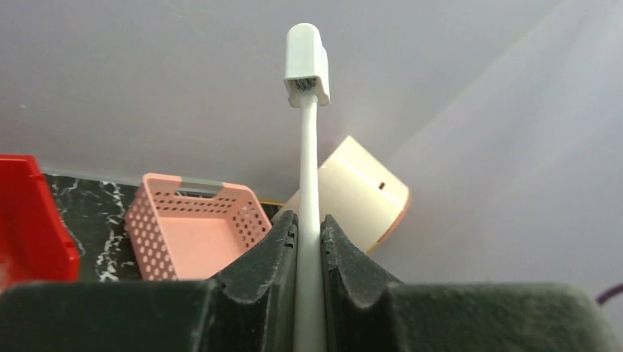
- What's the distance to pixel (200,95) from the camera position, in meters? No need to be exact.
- 0.55 m
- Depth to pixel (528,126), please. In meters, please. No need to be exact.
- 0.74 m
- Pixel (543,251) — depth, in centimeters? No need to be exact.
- 68 cm
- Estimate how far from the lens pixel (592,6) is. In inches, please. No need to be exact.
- 28 in
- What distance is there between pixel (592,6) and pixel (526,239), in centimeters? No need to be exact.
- 48 cm
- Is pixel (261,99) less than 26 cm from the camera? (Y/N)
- N
